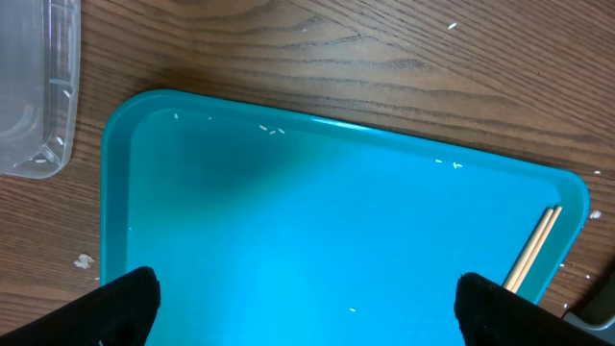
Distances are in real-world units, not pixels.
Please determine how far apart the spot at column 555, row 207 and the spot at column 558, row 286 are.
104mm or so.
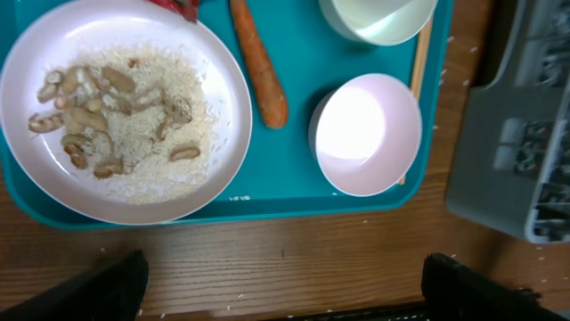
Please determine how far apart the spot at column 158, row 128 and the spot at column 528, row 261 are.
611mm or so.
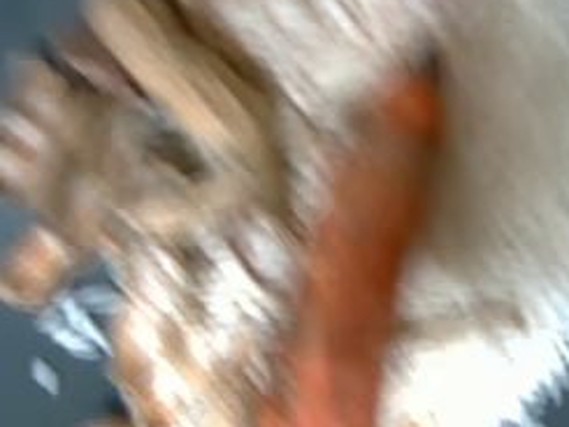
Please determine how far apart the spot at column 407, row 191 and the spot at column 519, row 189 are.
26mm or so.
